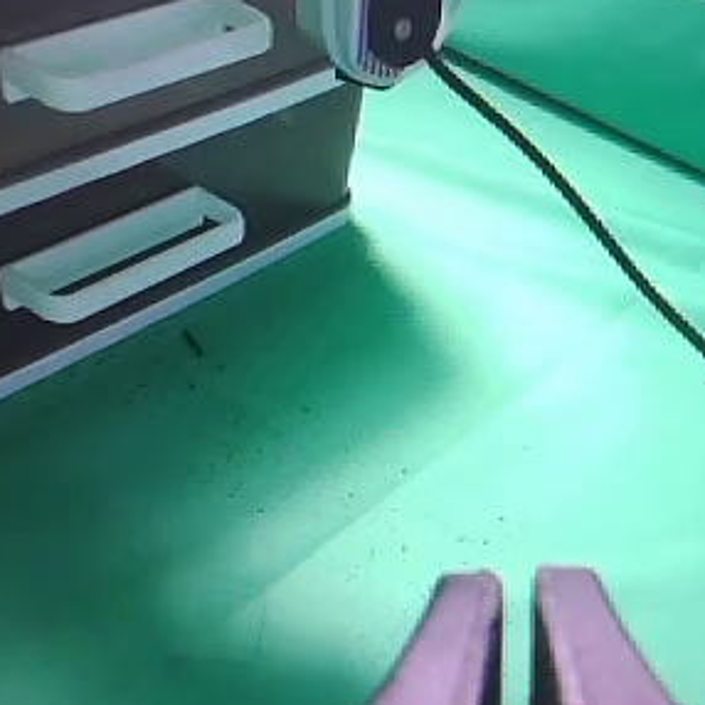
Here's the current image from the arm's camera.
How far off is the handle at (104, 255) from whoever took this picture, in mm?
497 mm
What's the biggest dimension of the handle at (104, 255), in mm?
104 mm
